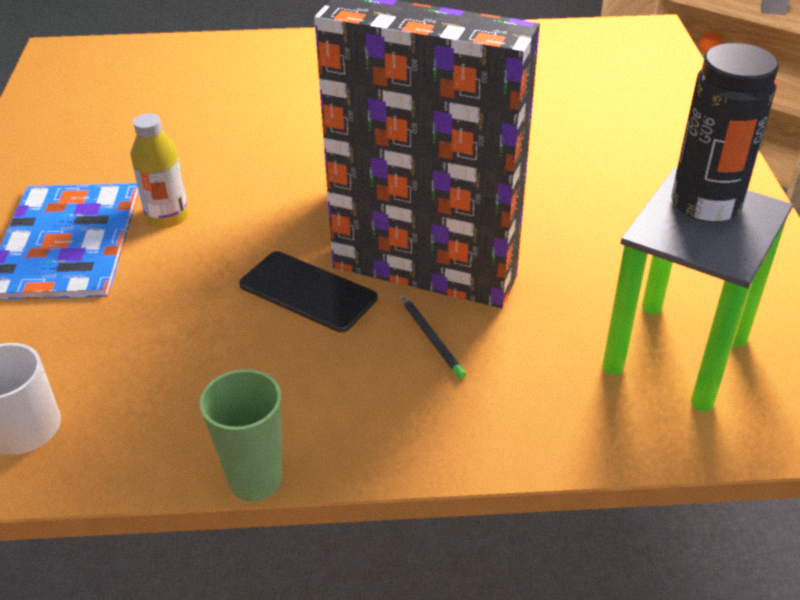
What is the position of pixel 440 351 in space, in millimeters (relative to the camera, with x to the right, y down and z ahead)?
(42, 53, 988)

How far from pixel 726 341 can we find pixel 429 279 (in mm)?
327

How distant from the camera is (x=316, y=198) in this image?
1202 millimetres

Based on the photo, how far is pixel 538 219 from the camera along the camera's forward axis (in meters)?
1.165

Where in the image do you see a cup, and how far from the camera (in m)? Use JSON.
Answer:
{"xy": [248, 444], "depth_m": 0.796}

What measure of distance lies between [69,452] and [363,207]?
383 millimetres

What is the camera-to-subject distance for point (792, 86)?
2.567 m

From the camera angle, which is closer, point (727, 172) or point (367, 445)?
point (727, 172)

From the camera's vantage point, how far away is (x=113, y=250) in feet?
3.648

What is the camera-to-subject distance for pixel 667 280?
1.009 m

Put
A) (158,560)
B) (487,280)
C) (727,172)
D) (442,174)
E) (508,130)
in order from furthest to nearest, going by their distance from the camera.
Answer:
(158,560) > (487,280) > (442,174) > (508,130) > (727,172)

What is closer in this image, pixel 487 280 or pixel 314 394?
pixel 314 394

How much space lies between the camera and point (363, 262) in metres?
1.076

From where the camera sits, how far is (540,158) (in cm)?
126.3

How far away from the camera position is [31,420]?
2.907 ft

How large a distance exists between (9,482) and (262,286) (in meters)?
0.331

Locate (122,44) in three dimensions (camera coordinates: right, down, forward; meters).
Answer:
(-0.436, -0.402, 1.515)

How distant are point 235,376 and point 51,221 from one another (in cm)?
45.6

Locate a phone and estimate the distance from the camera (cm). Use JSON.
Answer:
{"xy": [309, 291], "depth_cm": 105.8}
